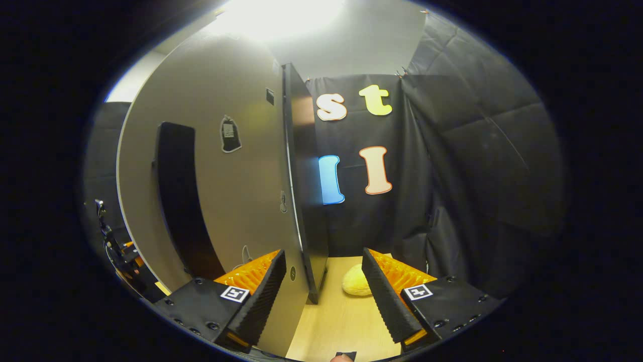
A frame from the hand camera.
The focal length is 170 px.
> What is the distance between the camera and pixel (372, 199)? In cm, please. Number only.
93.3
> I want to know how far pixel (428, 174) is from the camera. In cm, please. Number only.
80.2
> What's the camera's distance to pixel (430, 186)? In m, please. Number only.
0.799
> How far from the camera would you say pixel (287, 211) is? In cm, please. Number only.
34.9
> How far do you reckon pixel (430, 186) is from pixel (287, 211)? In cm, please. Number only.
85.5
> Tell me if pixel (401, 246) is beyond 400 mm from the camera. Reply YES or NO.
YES.
